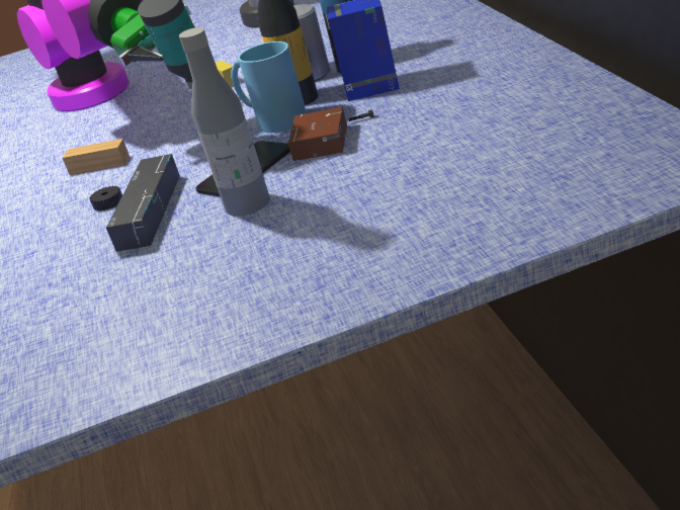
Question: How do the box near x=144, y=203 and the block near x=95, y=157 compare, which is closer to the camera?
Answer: box

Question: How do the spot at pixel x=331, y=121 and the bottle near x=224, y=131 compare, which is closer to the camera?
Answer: bottle near x=224, y=131

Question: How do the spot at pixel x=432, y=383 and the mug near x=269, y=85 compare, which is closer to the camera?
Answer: mug near x=269, y=85

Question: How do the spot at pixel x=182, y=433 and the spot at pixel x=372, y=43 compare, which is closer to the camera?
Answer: spot at pixel x=372, y=43

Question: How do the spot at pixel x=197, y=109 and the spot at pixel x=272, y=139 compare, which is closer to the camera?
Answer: spot at pixel x=197, y=109

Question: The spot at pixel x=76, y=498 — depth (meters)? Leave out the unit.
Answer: 2.23

